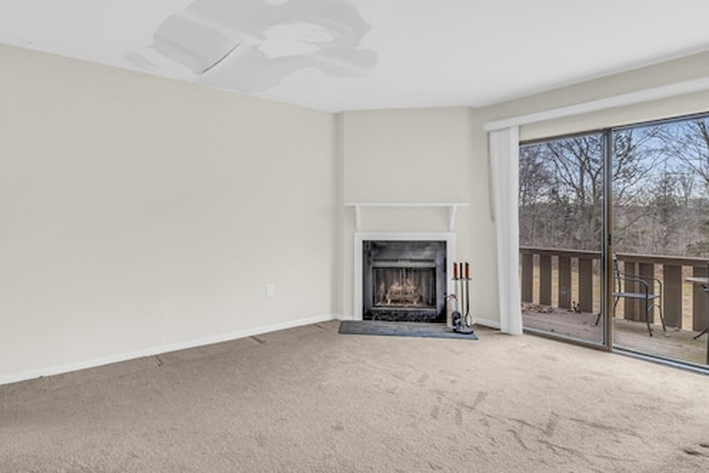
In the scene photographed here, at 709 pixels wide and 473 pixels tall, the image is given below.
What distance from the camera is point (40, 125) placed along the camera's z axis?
2907 millimetres

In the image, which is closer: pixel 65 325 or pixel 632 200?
pixel 65 325

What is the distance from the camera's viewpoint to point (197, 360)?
341 centimetres

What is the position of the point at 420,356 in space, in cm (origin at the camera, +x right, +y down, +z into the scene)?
(53, 98, 365)

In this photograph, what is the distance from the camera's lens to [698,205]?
4198 millimetres

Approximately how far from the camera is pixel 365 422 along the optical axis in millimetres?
2470

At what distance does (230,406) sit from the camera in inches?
103

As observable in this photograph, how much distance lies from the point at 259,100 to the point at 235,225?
1.24m

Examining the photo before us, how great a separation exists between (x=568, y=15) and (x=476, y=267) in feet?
8.90

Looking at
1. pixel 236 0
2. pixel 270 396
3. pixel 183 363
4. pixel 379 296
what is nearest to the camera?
pixel 236 0

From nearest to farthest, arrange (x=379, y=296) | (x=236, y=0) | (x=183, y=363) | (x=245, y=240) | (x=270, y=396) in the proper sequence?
(x=236, y=0) < (x=270, y=396) < (x=183, y=363) < (x=245, y=240) < (x=379, y=296)

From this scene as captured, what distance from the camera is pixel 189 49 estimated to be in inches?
115

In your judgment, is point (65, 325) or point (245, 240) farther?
point (245, 240)

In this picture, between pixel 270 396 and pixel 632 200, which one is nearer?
pixel 270 396

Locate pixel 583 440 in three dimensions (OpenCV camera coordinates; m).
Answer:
(1.16, 1.04, 2.36)

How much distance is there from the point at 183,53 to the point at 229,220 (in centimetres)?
153

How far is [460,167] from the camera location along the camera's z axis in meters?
4.68

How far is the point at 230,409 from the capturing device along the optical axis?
8.43 ft

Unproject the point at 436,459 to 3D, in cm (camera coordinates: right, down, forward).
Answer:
(38, 105, 212)

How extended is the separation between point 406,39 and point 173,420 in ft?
9.01

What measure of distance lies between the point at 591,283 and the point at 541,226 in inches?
34.8

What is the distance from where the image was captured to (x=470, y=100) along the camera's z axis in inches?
174

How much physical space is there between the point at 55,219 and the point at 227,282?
59.3 inches
